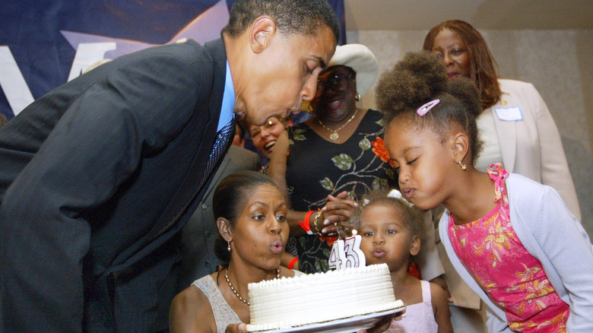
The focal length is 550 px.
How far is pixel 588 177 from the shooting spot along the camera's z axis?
6.15 m

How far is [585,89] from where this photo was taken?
6.36 meters

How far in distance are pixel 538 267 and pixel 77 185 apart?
1.83 meters

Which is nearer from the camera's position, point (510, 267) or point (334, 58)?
point (510, 267)

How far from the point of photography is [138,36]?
4.38 metres

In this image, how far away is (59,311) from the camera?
51.4 inches

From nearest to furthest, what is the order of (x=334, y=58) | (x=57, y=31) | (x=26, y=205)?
(x=26, y=205) → (x=334, y=58) → (x=57, y=31)

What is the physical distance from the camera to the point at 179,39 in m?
4.49

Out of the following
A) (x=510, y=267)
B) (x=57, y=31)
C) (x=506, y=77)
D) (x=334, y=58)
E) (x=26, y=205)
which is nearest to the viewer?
(x=26, y=205)

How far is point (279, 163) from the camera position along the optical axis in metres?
3.26

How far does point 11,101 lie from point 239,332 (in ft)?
9.97

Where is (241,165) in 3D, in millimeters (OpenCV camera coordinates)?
(-363, -8, 3633)

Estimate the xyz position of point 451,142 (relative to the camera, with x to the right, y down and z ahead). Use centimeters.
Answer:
(68, -11, 244)

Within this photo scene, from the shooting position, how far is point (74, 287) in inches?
51.5

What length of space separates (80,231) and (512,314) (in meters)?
1.91

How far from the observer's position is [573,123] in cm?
628

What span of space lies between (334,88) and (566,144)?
13.3ft

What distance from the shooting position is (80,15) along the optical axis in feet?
14.1

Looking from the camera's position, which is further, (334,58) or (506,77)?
(506,77)

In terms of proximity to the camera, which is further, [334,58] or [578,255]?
[334,58]

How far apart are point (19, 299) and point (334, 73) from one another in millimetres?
2403

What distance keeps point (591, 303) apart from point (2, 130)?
2.08 meters

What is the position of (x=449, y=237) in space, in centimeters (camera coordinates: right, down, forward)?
(71, 33, 255)
